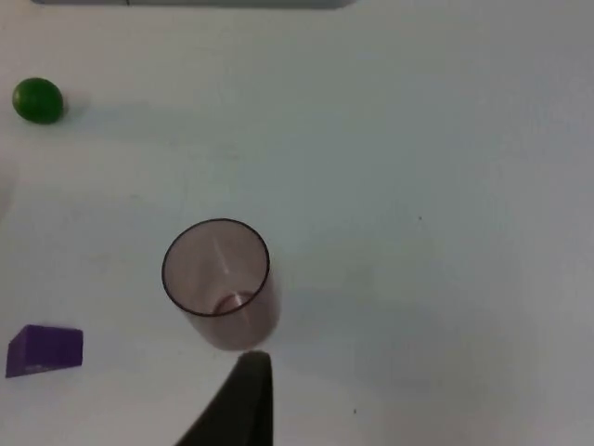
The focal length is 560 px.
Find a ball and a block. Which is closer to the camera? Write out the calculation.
Ball: pixel (37, 101), depth ~ 53.7 cm
Block: pixel (45, 349), depth ~ 42.0 cm
Depths: 42.0 < 53.7
Closer: block
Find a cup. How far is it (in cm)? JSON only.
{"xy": [218, 280], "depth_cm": 43.4}
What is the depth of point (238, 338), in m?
0.39
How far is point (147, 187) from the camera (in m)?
0.52
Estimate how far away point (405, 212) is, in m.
0.48
